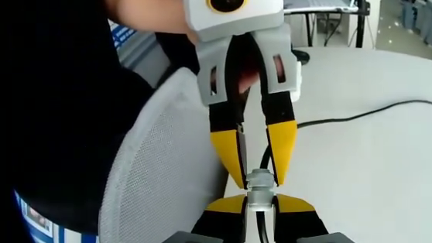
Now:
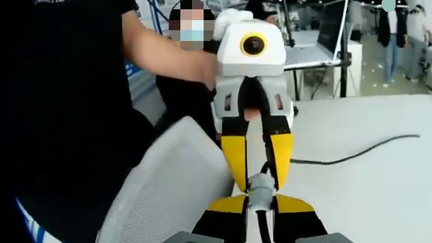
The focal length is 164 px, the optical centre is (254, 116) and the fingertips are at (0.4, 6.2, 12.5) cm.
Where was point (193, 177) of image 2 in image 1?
[193, 135]
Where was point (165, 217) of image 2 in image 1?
[164, 186]
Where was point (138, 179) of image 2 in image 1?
[133, 146]
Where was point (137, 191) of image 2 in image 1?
[132, 159]
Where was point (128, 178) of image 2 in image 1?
[122, 146]
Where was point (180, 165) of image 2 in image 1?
[176, 122]
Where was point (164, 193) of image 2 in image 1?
[162, 157]
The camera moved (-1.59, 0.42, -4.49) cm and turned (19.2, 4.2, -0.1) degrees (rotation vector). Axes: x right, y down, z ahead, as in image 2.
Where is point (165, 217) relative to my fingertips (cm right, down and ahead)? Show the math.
In image 1: (164, 186)
Lens distortion: too large to triangulate
Estimated depth: about 22.6 cm
Right of the camera: about -16.4 cm
Down from the camera: about 18.7 cm
Offset = (right, down, depth) - fingertips = (-16.4, 18.7, 22.6) - (0.4, 6.2, 12.5) = (-16.8, 12.5, 10.1) cm
Would the fingertips close on that exact spot? no
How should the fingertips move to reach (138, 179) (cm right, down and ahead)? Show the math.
In image 1: (133, 146)
Lens distortion: noticeable, but triangulation still works here
Corrected for the turn = (133, 146) rotated by (-19.2, -4.2, 0.1) degrees = (94, 213)
Disparity in x = 94 - 138 = -44 px
Pixels from centre = 94 - 254 = -160 px
Depth = (focal length * move right - pixels from centre * move ahead) / disparity = (164 * (-1.59) - (-160) * (-4.49)) / (-44) = (-260.76 - 718.4) / (-44) = -979.16 / (-44) = 22.3 cm
Right of the camera: about -20.7 cm
Down from the camera: about 11.4 cm
Offset = (right, down, depth) - fingertips = (-20.7, 11.4, 22.3) - (0.4, 6.2, 12.5) = (-21.1, 5.2, 9.8) cm
Would the fingertips close on that exact spot? no
